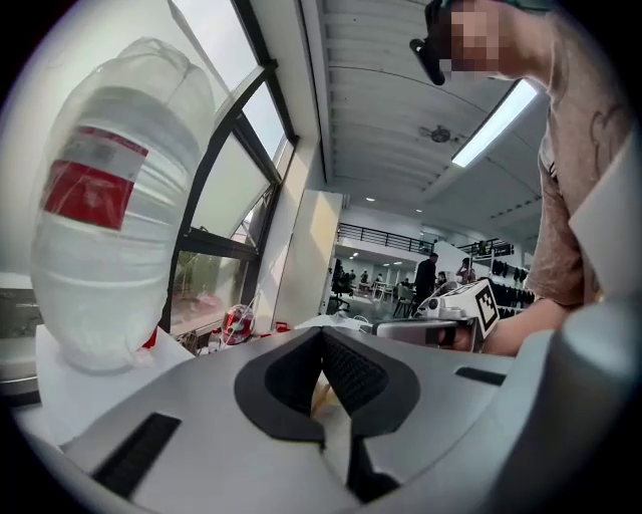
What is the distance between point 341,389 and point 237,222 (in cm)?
143.8

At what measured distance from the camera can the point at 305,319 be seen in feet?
4.515

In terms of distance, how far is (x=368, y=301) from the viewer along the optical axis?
147.20 inches

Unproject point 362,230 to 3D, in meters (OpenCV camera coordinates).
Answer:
(1.155, -0.701, 4.029)

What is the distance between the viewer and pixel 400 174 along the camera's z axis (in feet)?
7.438

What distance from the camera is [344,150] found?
2064 millimetres

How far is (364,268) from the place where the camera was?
12.759 feet

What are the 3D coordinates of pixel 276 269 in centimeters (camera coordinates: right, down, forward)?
(-43.1, 13.3, 145.4)

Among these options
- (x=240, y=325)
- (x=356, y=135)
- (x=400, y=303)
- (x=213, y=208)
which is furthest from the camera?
(x=400, y=303)

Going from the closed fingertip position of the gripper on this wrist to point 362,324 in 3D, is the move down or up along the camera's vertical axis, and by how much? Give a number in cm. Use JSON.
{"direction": "down", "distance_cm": 46.8}

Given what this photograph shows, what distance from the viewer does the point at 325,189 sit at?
282.0 cm

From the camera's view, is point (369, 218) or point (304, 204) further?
point (369, 218)

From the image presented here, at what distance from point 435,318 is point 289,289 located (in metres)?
1.347

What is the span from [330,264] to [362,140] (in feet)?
5.914

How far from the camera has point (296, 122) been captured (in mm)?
1381

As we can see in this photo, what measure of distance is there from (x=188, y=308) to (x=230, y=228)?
2.414 feet

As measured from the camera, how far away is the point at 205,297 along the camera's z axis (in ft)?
3.603

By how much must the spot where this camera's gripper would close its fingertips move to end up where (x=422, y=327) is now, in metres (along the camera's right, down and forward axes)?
(0.108, 0.028, 0.034)

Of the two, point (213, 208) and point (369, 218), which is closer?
point (213, 208)

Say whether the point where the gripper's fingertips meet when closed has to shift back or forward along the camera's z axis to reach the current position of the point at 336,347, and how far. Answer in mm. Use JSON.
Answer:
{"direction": "back", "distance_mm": 24}

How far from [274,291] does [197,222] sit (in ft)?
2.997

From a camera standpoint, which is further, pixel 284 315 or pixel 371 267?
pixel 371 267

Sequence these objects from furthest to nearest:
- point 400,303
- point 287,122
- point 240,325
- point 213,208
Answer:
point 400,303, point 287,122, point 240,325, point 213,208

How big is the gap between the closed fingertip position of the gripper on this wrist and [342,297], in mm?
3954

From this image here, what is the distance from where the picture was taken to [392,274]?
3773 mm

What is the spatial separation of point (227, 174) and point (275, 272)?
0.951 meters

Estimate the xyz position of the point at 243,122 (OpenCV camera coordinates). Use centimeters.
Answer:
(-51.0, -88.4, 75.0)
